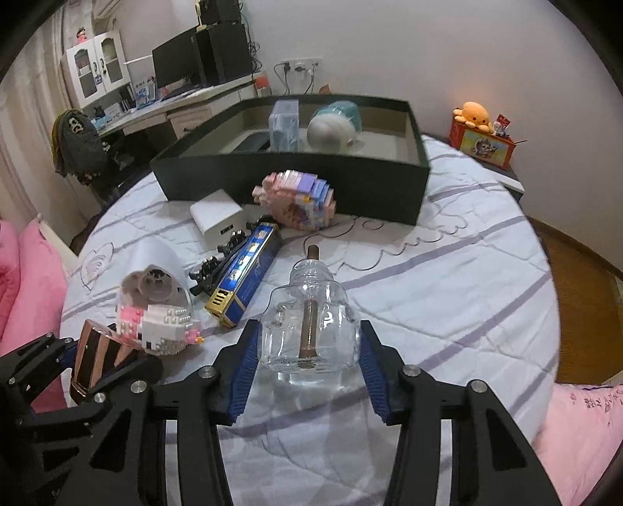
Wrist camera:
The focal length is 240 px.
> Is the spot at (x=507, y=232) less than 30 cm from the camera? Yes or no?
yes
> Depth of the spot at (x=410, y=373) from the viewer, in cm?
7.2 cm
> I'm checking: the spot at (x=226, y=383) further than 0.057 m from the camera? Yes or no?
yes
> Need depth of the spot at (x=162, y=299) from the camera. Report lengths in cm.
14.9 cm
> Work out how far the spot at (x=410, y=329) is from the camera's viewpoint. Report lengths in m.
0.131 m
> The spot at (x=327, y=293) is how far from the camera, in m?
0.122 m
